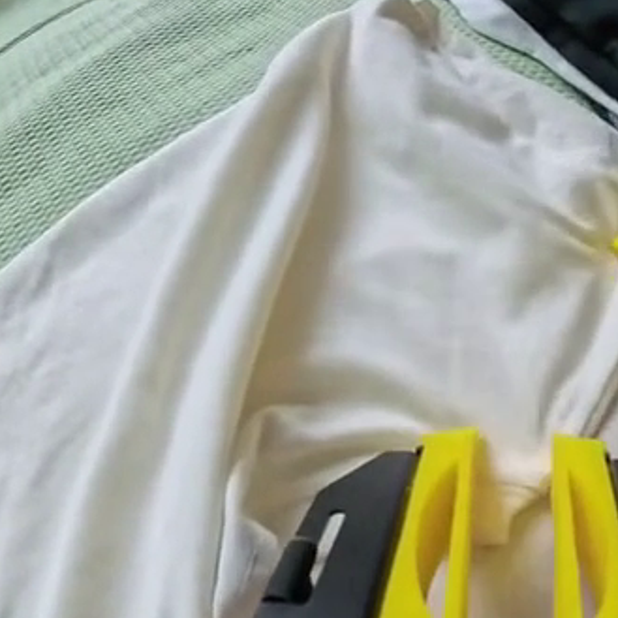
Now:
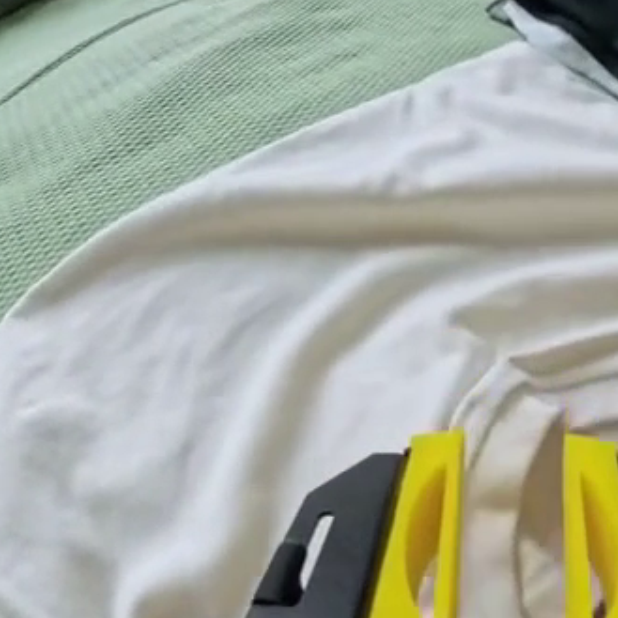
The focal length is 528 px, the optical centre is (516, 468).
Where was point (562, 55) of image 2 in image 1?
[498, 31]
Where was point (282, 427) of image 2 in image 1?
[86, 606]
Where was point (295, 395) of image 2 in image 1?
[98, 563]
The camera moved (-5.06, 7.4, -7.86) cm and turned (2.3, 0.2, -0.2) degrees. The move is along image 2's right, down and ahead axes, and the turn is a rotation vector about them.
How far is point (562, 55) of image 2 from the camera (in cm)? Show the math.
Same point in image 1: (498, 31)
Lens distortion: too large to triangulate
Depth by eye ≈ 36.7 cm
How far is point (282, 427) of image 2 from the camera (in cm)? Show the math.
Same point in image 1: (86, 606)
Lens distortion: too large to triangulate
Depth by eye ≈ 22.6 cm
